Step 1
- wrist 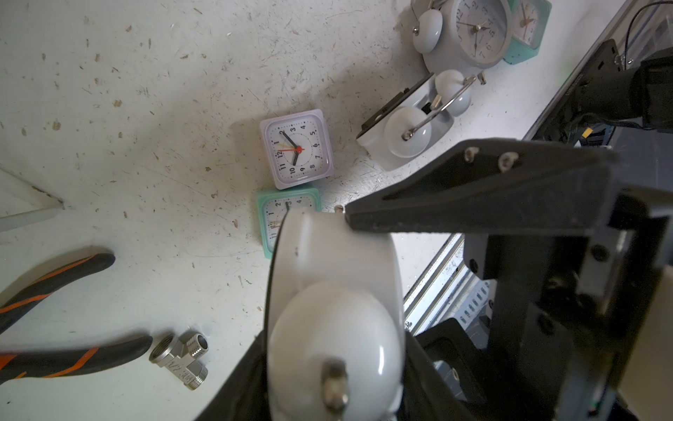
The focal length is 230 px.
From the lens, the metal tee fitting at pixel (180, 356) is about 22 cm away.
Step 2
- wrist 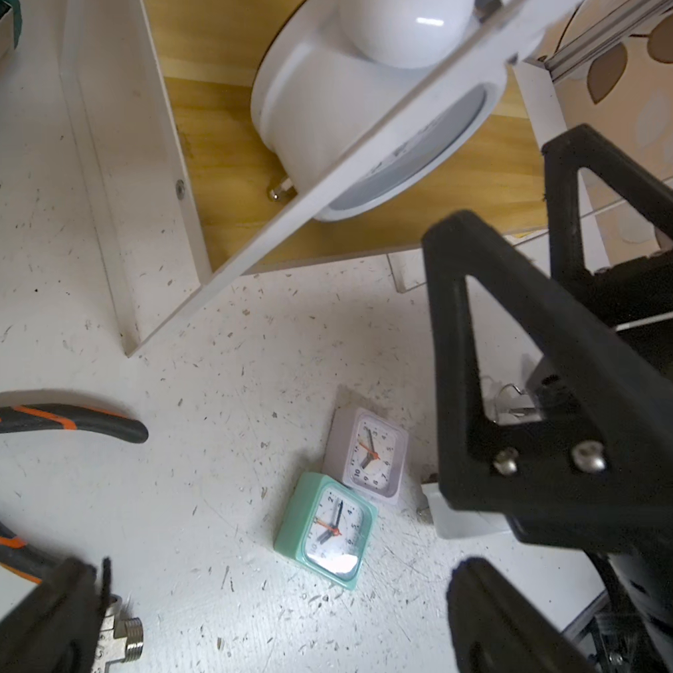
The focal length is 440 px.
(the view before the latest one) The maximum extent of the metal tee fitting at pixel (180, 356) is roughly 6 cm.
